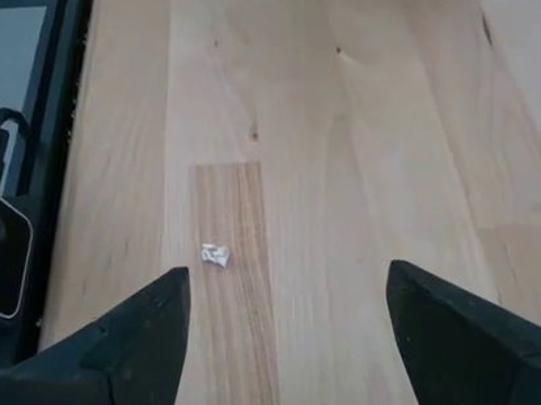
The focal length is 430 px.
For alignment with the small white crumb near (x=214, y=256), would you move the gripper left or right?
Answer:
Left
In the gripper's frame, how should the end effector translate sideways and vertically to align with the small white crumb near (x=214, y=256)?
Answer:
Left: 2.3 cm, down: 2.5 cm
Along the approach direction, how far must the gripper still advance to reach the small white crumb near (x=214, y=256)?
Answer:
Roughly 7.2 cm
